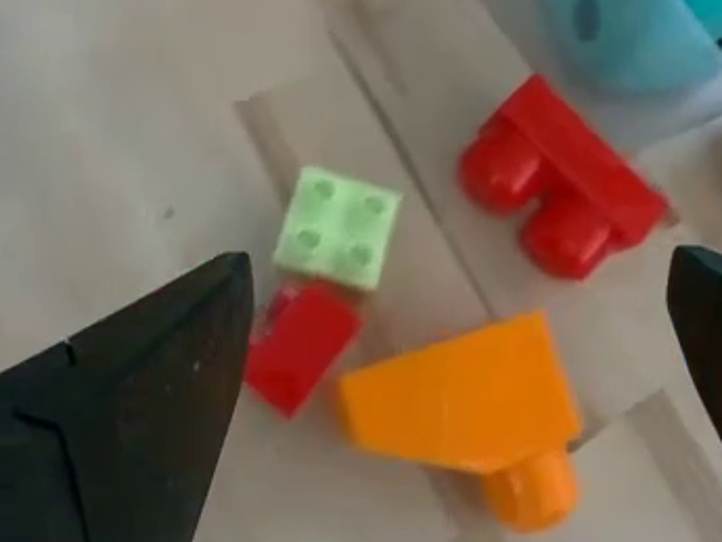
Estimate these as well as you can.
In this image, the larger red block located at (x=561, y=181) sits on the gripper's right.
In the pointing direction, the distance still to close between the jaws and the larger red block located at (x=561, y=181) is 11 cm.
